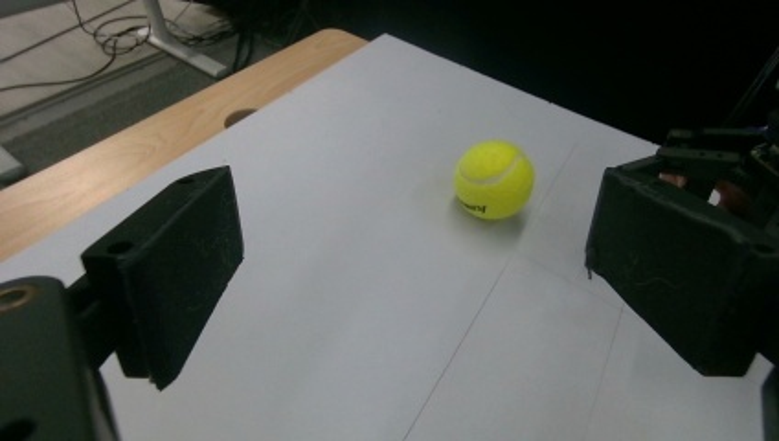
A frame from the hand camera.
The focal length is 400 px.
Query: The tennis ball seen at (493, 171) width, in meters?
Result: 0.063
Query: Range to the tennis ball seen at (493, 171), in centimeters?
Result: 31.1
